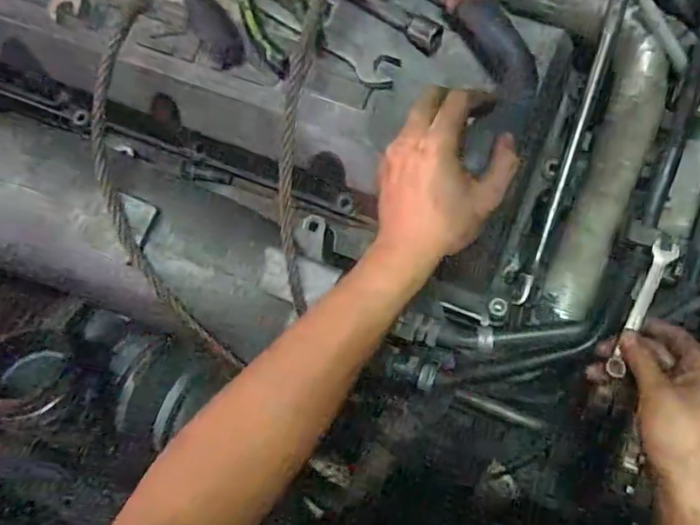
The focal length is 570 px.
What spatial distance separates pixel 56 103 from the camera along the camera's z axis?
648 mm

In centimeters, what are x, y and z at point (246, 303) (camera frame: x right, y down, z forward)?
(-8.2, 3.3, 48.6)

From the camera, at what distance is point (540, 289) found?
20.14 inches

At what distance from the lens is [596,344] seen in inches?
17.26

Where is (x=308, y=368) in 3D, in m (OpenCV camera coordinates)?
(-0.025, 0.070, 0.386)

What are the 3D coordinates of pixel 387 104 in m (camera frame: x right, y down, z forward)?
(0.034, -0.135, 0.477)

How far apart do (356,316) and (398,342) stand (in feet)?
0.360

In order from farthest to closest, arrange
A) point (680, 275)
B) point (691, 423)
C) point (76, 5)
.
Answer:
point (76, 5) → point (680, 275) → point (691, 423)

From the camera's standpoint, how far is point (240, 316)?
485 millimetres

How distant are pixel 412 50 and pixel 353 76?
0.057 meters

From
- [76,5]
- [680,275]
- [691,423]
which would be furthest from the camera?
[76,5]

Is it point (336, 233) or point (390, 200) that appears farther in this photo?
point (336, 233)

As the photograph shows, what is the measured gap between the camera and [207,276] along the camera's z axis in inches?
18.98

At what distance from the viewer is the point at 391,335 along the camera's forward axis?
49.1cm

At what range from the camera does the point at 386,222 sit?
41.2 centimetres

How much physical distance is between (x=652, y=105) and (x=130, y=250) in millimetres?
467

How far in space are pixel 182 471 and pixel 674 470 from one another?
319 millimetres

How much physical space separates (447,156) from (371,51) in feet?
0.515

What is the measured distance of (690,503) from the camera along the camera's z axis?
0.354 metres

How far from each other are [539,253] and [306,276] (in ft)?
0.695

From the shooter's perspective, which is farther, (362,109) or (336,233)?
(336,233)

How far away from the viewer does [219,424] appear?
0.372 m

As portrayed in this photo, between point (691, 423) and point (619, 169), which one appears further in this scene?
point (619, 169)
